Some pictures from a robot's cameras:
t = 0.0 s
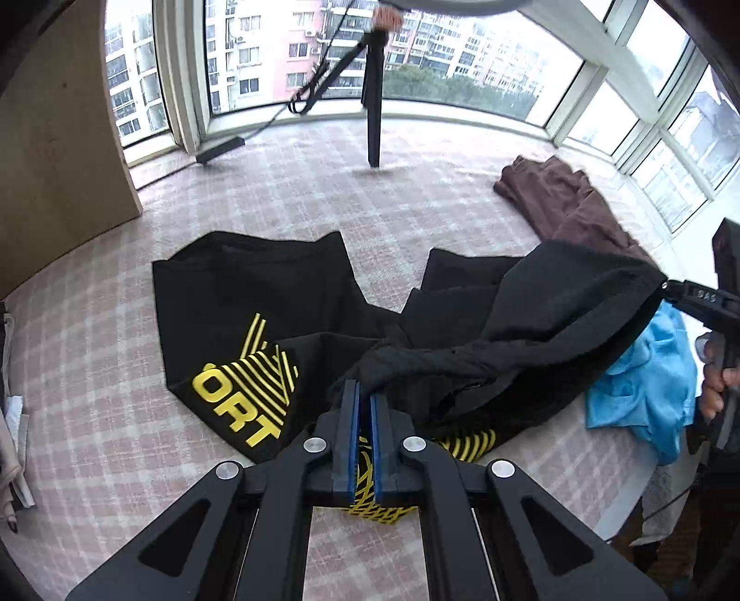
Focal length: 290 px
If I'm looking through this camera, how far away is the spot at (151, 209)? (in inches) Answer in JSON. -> {"value_in": 10.0}
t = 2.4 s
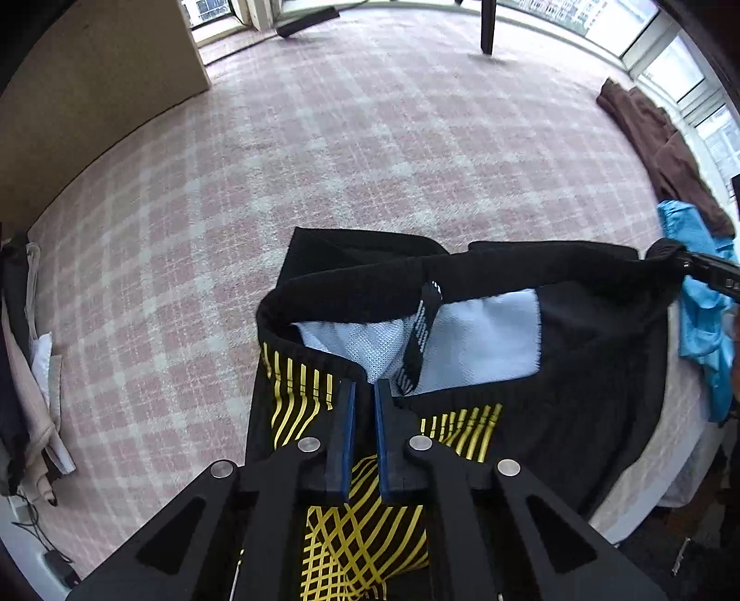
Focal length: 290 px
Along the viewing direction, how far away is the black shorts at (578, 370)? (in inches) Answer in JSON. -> {"value_in": 5.9}
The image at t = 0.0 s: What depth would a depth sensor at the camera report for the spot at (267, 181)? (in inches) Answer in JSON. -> {"value_in": 11.7}
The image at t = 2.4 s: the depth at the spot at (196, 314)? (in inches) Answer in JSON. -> {"value_in": 6.0}
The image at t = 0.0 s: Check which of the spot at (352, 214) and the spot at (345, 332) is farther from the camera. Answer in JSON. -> {"value": "spot at (352, 214)"}
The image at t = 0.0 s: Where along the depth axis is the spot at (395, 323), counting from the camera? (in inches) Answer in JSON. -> {"value_in": 9.3}
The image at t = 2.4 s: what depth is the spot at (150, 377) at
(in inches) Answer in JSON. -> {"value_in": 5.7}
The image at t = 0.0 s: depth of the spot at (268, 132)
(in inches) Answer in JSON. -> {"value_in": 13.5}
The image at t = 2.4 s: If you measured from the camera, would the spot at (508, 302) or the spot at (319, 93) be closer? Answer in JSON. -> {"value": "spot at (508, 302)"}
